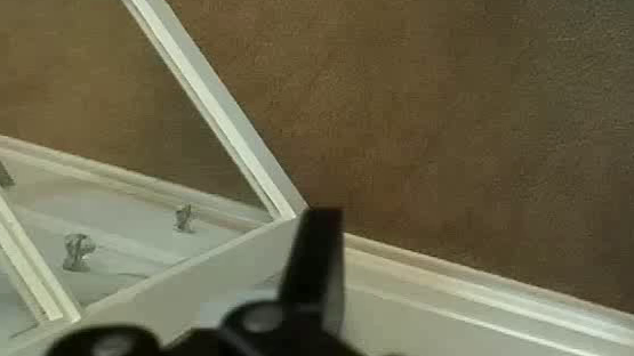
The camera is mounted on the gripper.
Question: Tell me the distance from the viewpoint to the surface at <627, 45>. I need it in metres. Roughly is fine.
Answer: 1.29

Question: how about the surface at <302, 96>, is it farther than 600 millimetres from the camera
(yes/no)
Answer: yes

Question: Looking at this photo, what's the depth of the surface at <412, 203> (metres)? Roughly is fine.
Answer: 1.39

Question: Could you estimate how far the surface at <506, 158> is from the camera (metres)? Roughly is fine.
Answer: 1.35

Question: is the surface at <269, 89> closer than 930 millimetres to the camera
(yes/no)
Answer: no

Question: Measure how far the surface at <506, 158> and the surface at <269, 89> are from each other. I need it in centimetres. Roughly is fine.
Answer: 42

